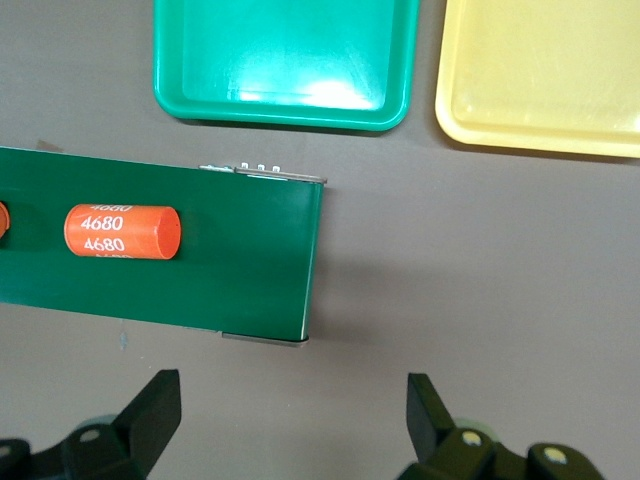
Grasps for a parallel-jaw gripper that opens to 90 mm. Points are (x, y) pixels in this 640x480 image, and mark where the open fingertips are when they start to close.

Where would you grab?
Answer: [[128, 193], [130, 265]]

